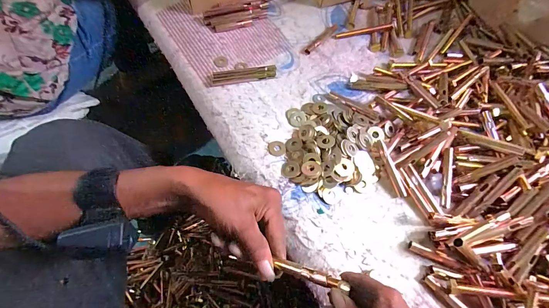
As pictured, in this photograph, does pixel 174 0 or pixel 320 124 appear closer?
pixel 320 124

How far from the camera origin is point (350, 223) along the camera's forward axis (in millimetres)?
366

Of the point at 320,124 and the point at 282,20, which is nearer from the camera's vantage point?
the point at 320,124

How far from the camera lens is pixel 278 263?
11.41 inches

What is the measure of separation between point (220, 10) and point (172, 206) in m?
0.358

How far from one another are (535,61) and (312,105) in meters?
0.350

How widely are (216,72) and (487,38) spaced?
0.478 meters

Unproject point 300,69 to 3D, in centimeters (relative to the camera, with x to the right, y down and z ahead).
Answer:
(4.4, -14.4, 47.7)

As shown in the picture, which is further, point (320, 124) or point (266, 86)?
point (266, 86)

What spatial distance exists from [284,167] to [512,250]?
0.297m

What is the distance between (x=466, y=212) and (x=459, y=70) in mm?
246

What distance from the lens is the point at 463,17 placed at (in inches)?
21.10

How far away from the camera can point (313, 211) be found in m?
0.368

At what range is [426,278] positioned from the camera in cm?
33.6

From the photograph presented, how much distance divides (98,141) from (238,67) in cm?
24.5

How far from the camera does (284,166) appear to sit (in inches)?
15.48

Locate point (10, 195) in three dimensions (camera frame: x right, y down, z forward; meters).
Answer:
(-0.269, 0.042, 0.286)

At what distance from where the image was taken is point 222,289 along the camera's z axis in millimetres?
543

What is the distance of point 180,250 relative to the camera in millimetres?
736

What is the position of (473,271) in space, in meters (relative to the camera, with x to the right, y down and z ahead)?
(0.240, 0.142, 0.338)

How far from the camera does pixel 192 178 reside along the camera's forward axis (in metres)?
0.296

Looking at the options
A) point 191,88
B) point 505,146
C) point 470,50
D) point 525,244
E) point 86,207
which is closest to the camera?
point 86,207

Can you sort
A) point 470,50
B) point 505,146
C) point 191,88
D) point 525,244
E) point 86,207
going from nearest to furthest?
point 86,207, point 525,244, point 505,146, point 191,88, point 470,50
